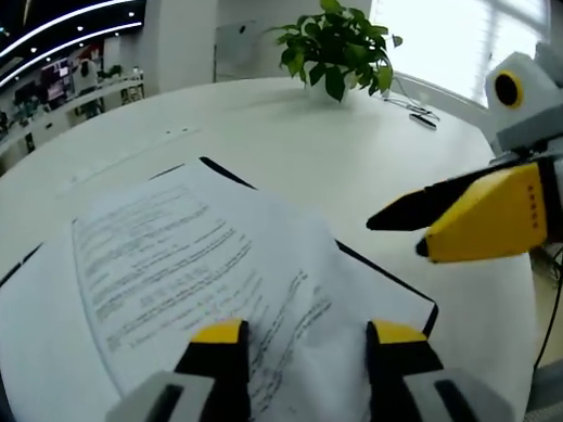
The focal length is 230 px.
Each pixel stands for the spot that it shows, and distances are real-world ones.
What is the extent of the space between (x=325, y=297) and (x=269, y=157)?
21.8cm

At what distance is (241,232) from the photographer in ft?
0.60

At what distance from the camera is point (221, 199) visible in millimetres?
218

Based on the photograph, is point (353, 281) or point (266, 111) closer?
point (353, 281)

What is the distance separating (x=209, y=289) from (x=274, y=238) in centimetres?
6.6

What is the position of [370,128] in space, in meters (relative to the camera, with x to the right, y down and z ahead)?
(0.199, -0.192, 0.472)

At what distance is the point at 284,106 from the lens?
1.819 ft

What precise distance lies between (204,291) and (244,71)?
3296 millimetres

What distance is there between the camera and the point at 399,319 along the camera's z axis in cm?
12.3

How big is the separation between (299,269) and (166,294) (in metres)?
0.10

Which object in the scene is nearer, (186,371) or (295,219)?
(186,371)

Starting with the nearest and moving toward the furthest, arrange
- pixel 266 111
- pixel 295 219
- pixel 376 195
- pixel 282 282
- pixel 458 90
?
pixel 282 282 < pixel 295 219 < pixel 376 195 < pixel 266 111 < pixel 458 90

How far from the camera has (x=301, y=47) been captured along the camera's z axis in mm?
530

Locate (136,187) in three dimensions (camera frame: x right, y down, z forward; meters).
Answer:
(-0.173, -0.029, 0.230)

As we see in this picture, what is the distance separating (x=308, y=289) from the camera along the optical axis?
0.14 metres

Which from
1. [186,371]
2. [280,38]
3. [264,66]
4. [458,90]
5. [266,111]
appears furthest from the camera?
[264,66]

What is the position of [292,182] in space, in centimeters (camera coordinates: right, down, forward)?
(1.2, -3.2, 26.1)

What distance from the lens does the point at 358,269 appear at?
157 millimetres

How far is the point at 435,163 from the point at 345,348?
0.40 m

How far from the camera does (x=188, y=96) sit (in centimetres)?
69.0

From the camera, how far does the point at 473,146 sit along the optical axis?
1.835 ft

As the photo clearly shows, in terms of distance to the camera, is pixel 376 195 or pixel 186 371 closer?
pixel 186 371

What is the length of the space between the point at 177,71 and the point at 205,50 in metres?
0.45
